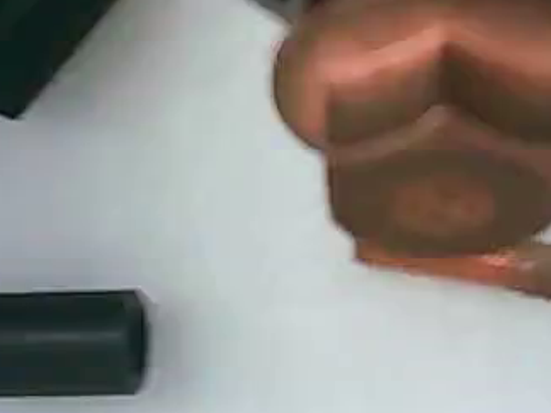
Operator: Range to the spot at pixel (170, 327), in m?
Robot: 0.276 m.
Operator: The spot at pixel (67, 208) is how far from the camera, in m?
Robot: 0.271 m.
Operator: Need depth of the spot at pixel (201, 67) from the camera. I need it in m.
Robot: 0.276 m.
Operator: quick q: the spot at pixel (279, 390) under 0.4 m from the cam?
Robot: Yes.
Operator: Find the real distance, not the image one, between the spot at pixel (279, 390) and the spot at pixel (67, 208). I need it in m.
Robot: 0.101 m.
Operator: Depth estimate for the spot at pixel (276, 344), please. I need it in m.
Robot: 0.281 m.
